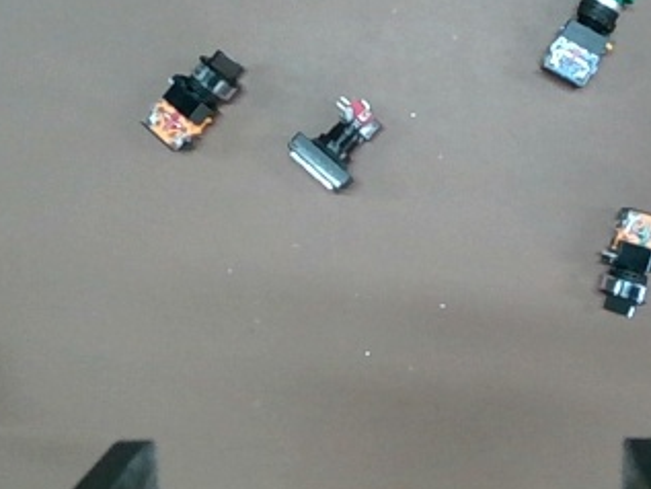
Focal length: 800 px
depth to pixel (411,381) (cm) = 61.3
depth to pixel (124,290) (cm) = 63.7
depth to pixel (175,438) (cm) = 64.5
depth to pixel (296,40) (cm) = 59.6
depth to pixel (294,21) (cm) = 59.4
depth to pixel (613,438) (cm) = 59.5
